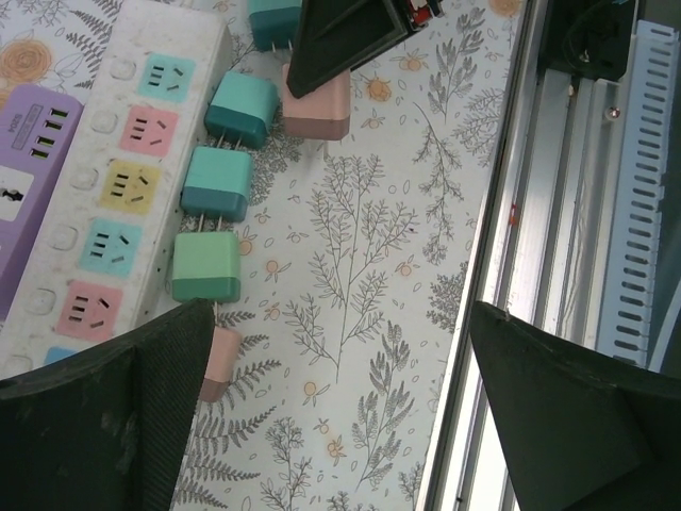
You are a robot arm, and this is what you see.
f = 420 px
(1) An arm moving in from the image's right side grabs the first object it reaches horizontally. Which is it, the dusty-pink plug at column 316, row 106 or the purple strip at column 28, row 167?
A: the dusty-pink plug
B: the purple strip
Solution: A
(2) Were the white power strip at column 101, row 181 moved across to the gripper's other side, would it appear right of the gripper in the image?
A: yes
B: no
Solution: A
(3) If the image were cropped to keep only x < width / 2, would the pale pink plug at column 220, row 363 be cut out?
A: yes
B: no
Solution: B
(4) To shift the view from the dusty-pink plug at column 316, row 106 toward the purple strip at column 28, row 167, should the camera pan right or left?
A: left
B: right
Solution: A
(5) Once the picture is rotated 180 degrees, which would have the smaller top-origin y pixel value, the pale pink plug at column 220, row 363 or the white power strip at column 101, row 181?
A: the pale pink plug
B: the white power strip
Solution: A
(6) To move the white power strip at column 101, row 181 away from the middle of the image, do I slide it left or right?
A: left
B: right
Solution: A
